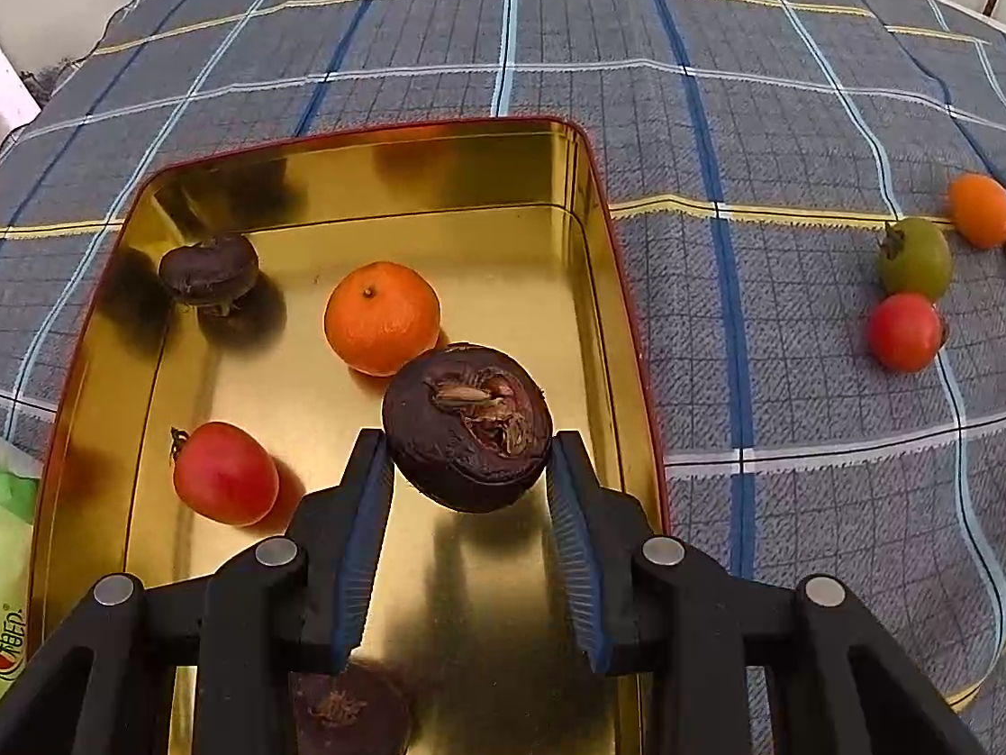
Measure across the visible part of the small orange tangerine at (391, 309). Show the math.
True span ≈ 3.9 cm
Edge pixels: (332, 351), (429, 283)
Span in pixels = √((429 − 332)² + (351 − 283)²) = 118 px
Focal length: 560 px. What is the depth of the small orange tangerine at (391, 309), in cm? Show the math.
Depth = focal length × true span ÷ span in pixels = 560 × 3.9 ÷ 118 = 18.5 cm
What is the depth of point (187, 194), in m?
0.204
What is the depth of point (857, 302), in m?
0.191
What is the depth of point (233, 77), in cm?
31.8
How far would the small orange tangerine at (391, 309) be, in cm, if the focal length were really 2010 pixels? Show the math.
Depth = focal length × true span ÷ span in pixels = 2010 × 3.9 ÷ 118 = 66.4 cm
